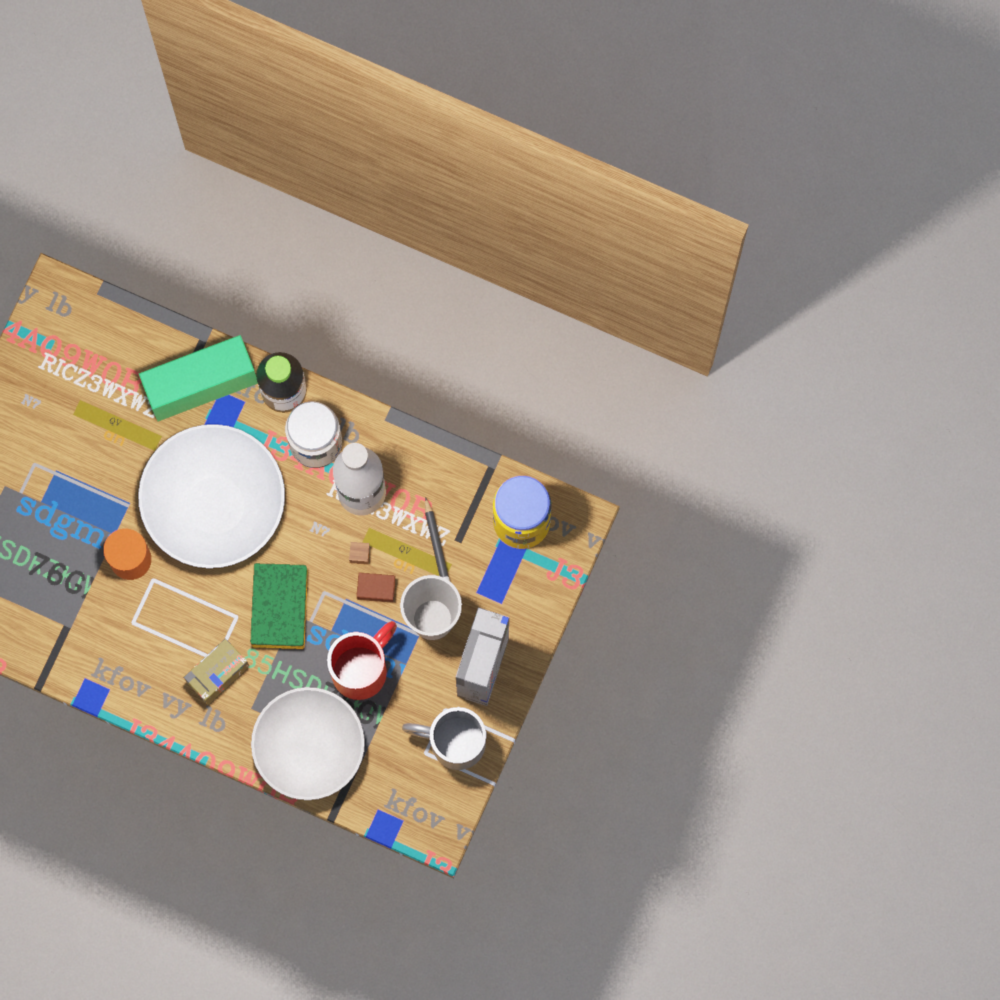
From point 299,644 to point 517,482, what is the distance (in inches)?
13.35

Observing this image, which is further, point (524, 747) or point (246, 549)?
point (524, 747)

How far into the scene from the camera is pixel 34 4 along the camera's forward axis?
543.0cm

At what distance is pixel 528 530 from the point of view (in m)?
4.549

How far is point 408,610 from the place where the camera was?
4.586 metres

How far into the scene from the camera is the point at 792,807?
17.110 ft

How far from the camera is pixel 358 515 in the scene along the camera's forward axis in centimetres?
466.8

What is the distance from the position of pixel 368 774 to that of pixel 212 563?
32.2 cm

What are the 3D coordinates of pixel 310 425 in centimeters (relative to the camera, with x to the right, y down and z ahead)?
(-23.1, -9.1, 457.9)

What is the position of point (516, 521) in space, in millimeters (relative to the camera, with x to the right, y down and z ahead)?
(20, 26, 4533)

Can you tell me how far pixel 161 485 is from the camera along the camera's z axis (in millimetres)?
4648

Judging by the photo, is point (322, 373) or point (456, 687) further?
point (322, 373)

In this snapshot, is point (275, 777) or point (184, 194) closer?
point (275, 777)

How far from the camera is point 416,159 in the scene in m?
4.880

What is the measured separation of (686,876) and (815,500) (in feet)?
1.842

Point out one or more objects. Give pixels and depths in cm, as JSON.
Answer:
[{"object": "bottle", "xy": [281, 382], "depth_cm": 458.7}]

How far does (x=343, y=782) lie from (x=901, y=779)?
0.996 m

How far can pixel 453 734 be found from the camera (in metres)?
4.613
